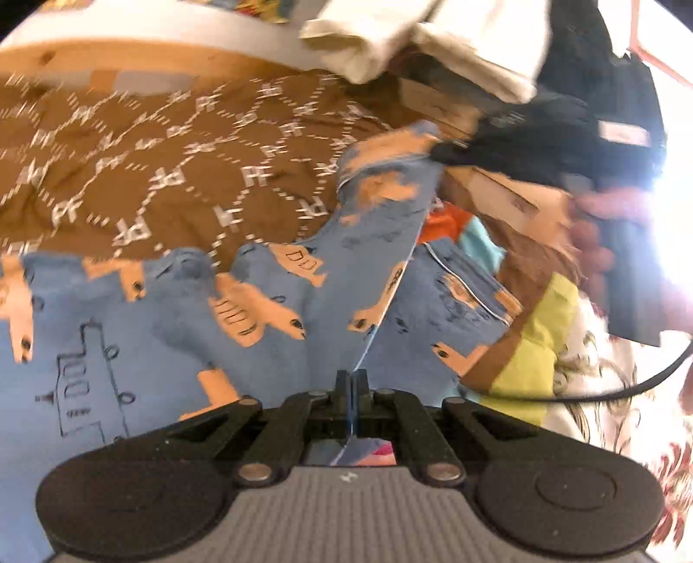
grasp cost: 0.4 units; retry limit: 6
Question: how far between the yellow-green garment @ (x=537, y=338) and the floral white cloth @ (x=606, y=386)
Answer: I'd say 10.3 centimetres.

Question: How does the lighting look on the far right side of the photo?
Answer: very bright and overexposed

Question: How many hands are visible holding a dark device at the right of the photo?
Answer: one

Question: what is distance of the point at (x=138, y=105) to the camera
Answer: Roughly 32.6 centimetres.

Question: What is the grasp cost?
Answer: 0.4 units

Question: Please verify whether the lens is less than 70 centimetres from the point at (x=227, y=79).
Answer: yes

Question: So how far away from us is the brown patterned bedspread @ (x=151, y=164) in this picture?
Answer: Depth: 25.0 centimetres.

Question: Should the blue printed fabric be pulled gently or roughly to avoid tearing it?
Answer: gently

